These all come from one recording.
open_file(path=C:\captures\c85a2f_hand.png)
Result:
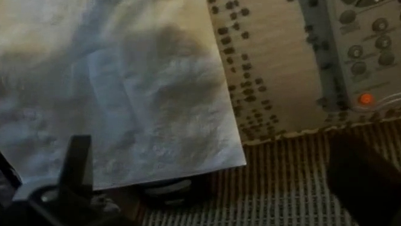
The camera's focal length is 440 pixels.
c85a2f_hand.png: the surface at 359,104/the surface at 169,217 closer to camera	surface at 359,104
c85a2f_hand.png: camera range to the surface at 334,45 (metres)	0.25
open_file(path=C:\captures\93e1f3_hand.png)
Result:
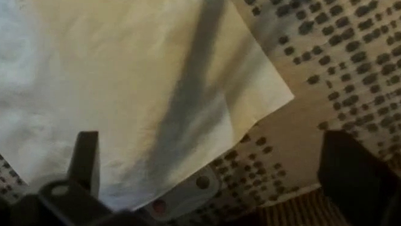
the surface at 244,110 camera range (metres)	0.25
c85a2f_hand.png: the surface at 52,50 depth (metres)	0.25
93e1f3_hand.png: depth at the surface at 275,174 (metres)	0.27
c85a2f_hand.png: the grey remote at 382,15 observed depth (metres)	0.24
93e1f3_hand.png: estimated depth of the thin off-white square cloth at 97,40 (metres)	0.23
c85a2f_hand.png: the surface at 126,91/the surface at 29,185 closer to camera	surface at 126,91
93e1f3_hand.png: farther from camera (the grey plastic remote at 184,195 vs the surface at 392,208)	grey plastic remote at 184,195
